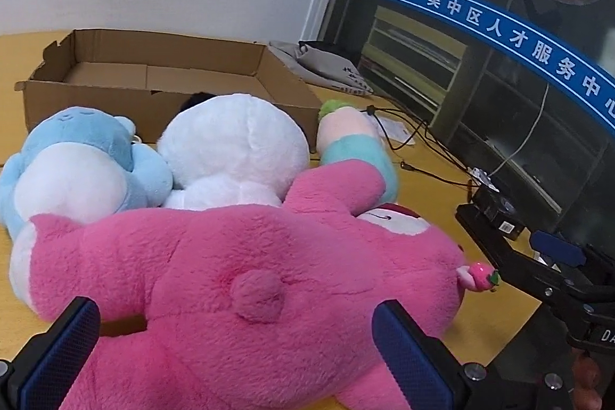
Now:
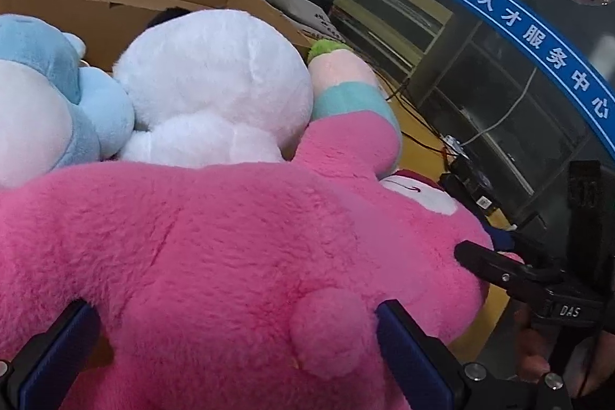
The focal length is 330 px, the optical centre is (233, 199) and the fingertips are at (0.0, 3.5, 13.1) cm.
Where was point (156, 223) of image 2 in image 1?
[171, 239]
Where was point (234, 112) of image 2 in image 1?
[238, 173]
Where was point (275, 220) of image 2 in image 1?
[230, 233]
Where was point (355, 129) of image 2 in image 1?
[335, 175]
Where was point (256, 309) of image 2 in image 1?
[216, 279]
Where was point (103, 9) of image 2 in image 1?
[146, 96]
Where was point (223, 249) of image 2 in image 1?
[203, 250]
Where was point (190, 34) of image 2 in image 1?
[206, 117]
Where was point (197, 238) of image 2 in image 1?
[190, 245]
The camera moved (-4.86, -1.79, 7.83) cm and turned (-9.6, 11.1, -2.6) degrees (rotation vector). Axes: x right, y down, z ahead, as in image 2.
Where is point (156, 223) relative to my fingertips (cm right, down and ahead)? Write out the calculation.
Same point in image 1: (171, 239)
Lens distortion: small
Without the rotation = (171, 239) rotated by (9.6, -11.1, 2.6) degrees = (101, 180)
Disparity in x = 101 − 156 = -55 px
Pixels from centre = 101 − 233 = -132 px
Depth = (focal length × move right − pixels from centre × move ahead) / disparity = (330 × (-4.86) − (-132) × 7.83) / (-55) = (-1603.8 − (-1033.56)) / (-55) = -570.24 / (-55) = 10.4 cm
Right of the camera = (x − centre x) × depth / focal length = (156 − 233) × 10.4 / 330 = -2.4 cm
Down from the camera = (y − centre y) × depth / focal length = (223 − 199) × 10.4 / 330 = 0.8 cm
From the fingertips = (right, down, depth) − fingertips = (-2.4, 0.8, 10.4) − (0.0, 3.5, 13.1) = (-2.4, -2.7, -2.7) cm
Would closing now pinch that exact spot? no
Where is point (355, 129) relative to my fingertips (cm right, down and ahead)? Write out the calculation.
Same point in image 1: (335, 175)
Lens distortion: small
Without the rotation = (335, 175) rotated by (9.6, -11.1, 2.6) degrees = (272, 123)
Disparity in x = 272 − 355 = -83 px
Pixels from centre = 272 − 233 = 39 px
Depth = (focal length × move right − pixels from centre × move ahead) / disparity = (330 × (-4.86) − 39 × 7.83) / (-83) = (-1603.8 − 305.37) / (-83) = -1909.17 / (-83) = 23.0 cm
Right of the camera ≈ 9.1 cm
Down from the camera ≈ -5.2 cm
From the fingertips = (right, down, depth) − fingertips = (9.1, -5.2, 23.0) − (0.0, 3.5, 13.1) = (9.1, -8.7, 9.9) cm
Would closing now pinch that exact spot? no
